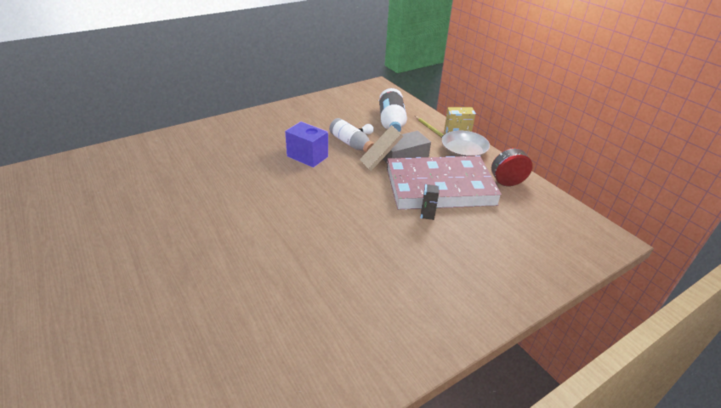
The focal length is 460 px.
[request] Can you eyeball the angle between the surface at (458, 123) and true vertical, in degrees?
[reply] roughly 0 deg
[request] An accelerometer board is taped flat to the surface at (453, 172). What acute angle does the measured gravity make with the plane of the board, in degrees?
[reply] roughly 90 deg
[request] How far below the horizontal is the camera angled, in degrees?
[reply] roughly 39 deg
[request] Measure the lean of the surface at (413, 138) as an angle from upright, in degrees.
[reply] roughly 90 deg
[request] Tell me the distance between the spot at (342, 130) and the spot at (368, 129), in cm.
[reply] roughly 8.0 centimetres
